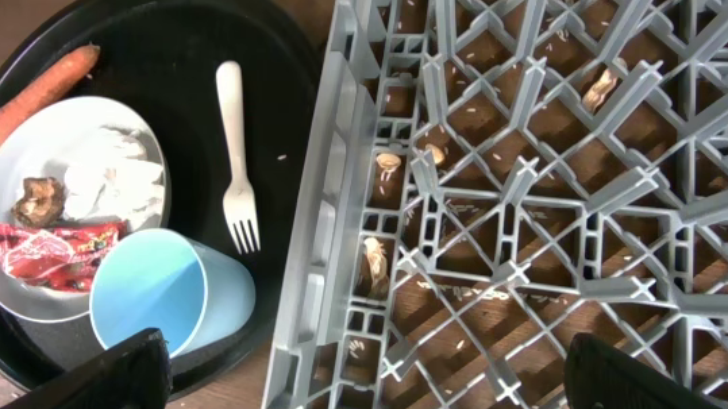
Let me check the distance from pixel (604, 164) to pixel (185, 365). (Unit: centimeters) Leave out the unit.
32.9

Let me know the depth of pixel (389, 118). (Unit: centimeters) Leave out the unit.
31.5

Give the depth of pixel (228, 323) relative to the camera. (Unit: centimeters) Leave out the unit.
28.7

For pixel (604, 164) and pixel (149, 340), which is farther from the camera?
pixel (604, 164)

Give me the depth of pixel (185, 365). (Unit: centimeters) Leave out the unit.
32.6

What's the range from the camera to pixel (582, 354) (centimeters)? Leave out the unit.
8.9

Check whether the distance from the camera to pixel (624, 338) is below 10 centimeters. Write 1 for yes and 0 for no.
0

